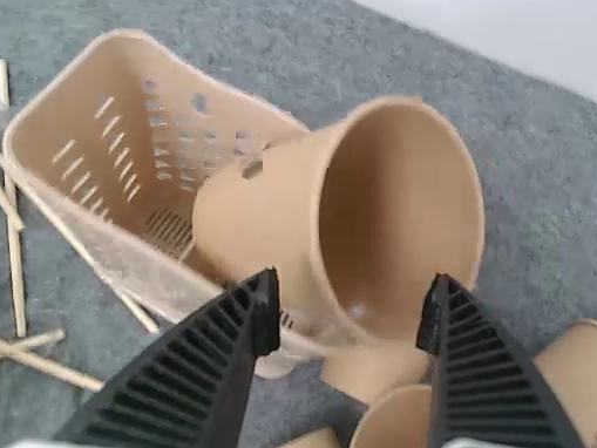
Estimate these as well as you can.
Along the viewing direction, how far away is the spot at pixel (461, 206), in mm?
185 millimetres
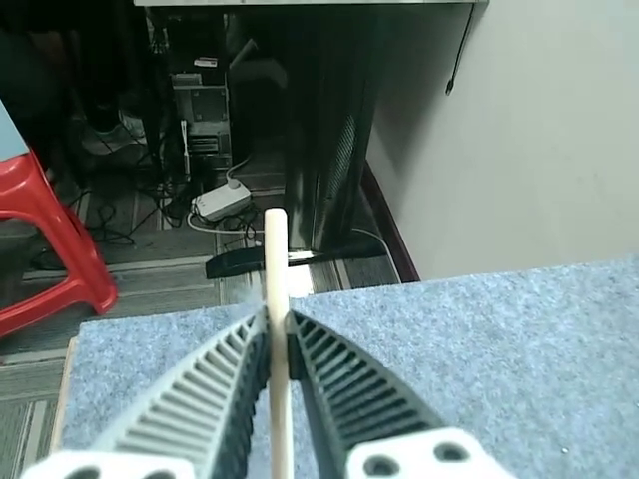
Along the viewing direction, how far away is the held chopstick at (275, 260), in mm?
128 millimetres
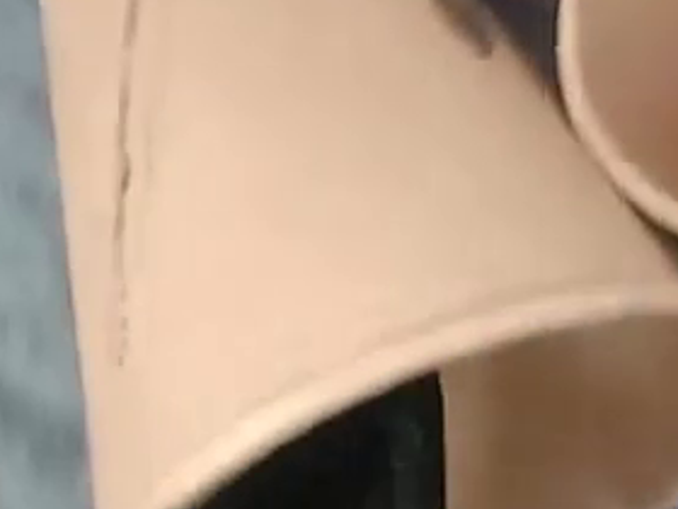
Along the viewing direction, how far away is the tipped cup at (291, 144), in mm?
115 millimetres
